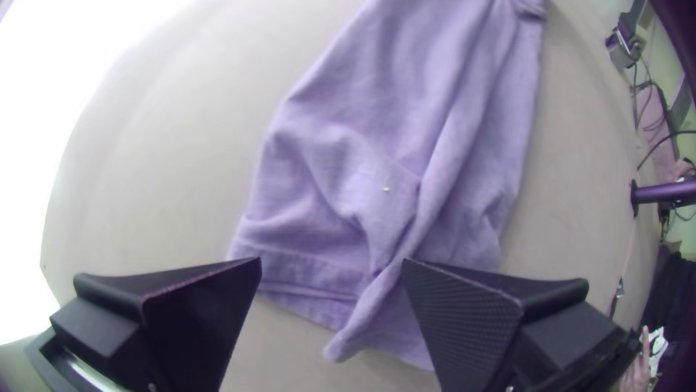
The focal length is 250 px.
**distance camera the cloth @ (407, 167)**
15.1 centimeters

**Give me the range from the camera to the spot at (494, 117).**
16.4 centimeters

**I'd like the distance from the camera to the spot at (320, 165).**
14.7 centimeters

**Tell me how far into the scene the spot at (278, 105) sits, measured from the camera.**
17.0 centimeters

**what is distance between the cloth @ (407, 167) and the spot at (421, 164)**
1.0 centimeters

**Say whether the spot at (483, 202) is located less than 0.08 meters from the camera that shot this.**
no

